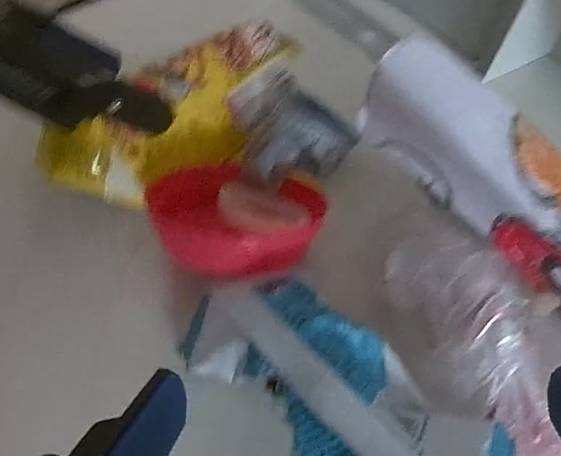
Q: pixel (x=327, y=314) further from lens than pixel (x=79, y=240)
A: No
Q: Can you tell how far pixel (x=14, y=203) is from the camera? I need it in inches.
A: Close to 9.1 inches.
Q: What distance separates pixel (x=184, y=152) from the camera? I need it in inches.
A: It's 9.3 inches away.
Q: Checking: how far is pixel (x=476, y=352) from my camera right now? I need it in inches.
A: Depth: 5.9 inches.
Q: For this image, determine the depth of pixel (x=414, y=54). I need it in inches.
A: It's about 5.9 inches away.
Q: What distance is pixel (x=453, y=90) from the camera at? I need it in inches.
A: 5.8 inches, roughly.
Q: How much is the distance from pixel (x=14, y=203) to pixel (x=327, y=314)? I need it in inches.
A: Looks like 7.8 inches.
